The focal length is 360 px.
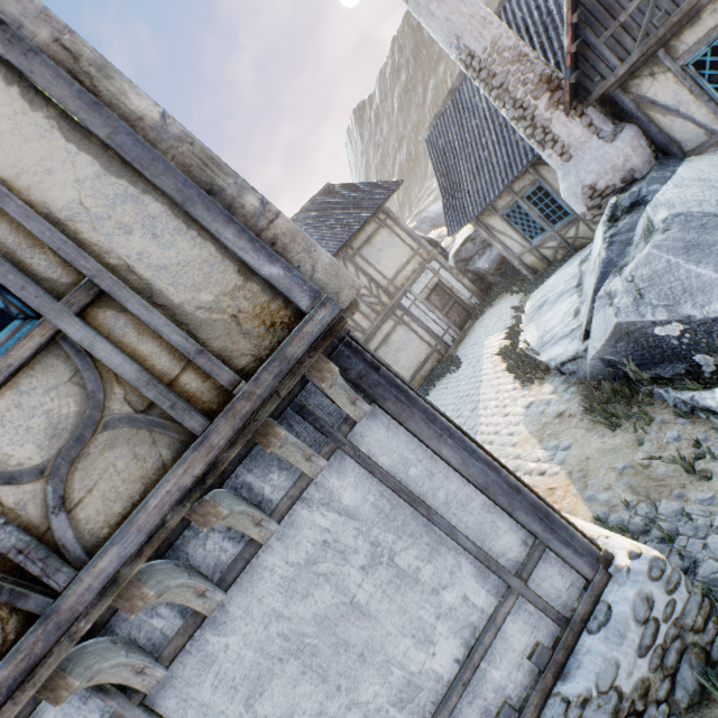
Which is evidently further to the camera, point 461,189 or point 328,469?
point 461,189

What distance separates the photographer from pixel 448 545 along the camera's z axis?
268cm

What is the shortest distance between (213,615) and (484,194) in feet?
37.2

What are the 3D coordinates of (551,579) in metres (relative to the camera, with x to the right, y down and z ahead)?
(1.52, 1.74, 2.83)

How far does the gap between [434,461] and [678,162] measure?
8.02 meters

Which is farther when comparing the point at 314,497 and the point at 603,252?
the point at 603,252

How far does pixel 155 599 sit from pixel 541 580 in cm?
272

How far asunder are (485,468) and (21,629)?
110 inches

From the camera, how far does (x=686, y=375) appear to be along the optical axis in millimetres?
4602

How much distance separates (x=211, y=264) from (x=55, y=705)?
91.6 inches

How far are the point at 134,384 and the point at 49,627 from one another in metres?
1.12

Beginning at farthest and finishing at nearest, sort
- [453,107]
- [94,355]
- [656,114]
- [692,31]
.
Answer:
[453,107] → [656,114] → [692,31] → [94,355]

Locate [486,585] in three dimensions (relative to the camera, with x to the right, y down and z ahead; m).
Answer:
(0.96, 1.71, 2.71)

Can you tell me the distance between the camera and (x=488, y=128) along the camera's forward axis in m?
9.93

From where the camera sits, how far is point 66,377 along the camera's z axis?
1.76 metres

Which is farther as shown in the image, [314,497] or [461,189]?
[461,189]

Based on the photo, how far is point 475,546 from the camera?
8.82ft

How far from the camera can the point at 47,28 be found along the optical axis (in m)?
2.00

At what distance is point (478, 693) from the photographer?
2.61 meters

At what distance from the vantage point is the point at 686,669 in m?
2.76

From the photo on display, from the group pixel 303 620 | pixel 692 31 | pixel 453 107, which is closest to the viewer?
pixel 303 620

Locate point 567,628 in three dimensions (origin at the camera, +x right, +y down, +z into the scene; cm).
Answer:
(160, 208, 276)

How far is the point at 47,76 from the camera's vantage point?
6.10 feet
